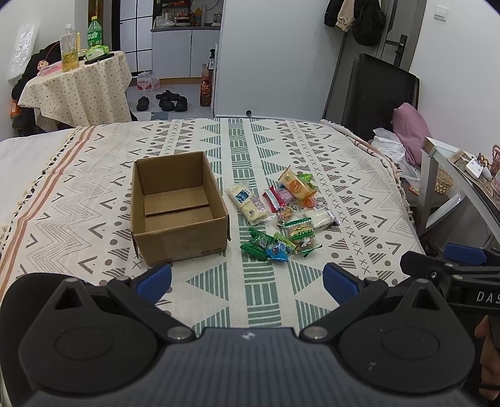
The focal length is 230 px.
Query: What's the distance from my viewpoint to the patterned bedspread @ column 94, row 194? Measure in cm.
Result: 49.9
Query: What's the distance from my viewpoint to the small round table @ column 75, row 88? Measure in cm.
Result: 69.4
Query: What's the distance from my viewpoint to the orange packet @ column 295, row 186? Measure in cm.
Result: 53.7
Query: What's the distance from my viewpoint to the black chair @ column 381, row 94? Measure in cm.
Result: 81.5
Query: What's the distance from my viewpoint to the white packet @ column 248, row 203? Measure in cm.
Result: 49.3
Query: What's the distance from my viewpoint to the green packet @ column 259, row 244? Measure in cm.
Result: 41.9
